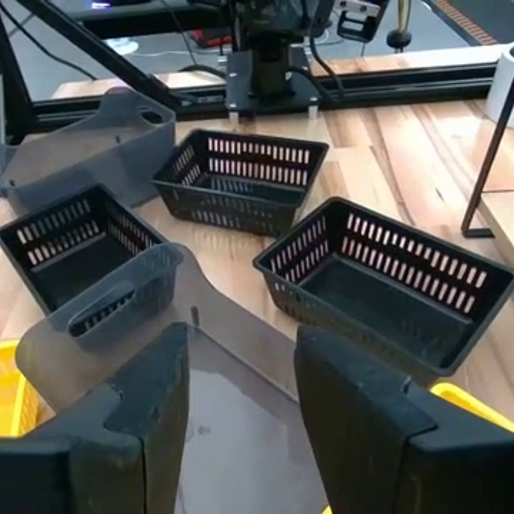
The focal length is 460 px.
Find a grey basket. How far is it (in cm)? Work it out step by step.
Location: (110, 150)
Opposite edges: (1, 193), (173, 128)
Size in pixels = √((173 − 1)² + (193 − 128)²) = 184 px
Physical size ≈ 18.3 cm
Depth = focal length × physical size / size in pixels = 460 × 18.3 / 184 = 45.8 cm
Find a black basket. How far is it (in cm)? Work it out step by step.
Location: (233, 180)
Opposite edges: (157, 173), (307, 190)
Size in pixels = √((307 − 157)² + (190 − 173)²) = 151 px
Physical size ≈ 16.2 cm
Depth = focal length × physical size / size in pixels = 460 × 16.2 / 151 = 49.4 cm
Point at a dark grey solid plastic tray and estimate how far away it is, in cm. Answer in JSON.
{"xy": [250, 471], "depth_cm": 29.3}
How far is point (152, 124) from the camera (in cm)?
55.5
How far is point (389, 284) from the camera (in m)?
0.391
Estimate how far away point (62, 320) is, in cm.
30.5
